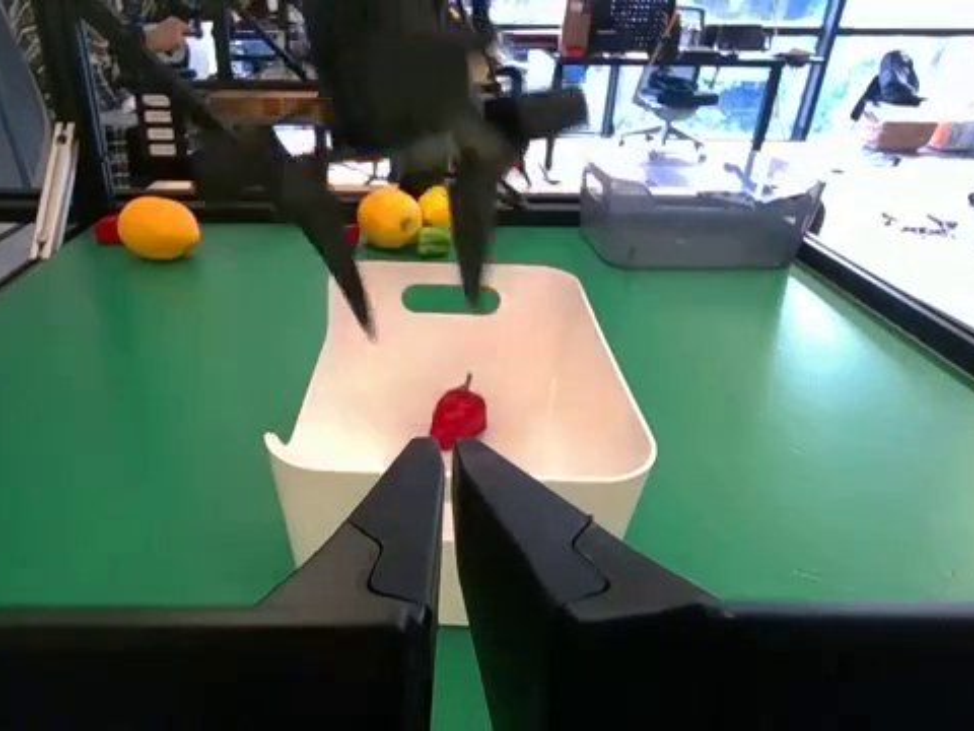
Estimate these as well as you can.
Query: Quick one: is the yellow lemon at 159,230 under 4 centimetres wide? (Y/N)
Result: N.
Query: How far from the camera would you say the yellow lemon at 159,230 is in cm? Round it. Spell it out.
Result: Fifty-nine centimetres.
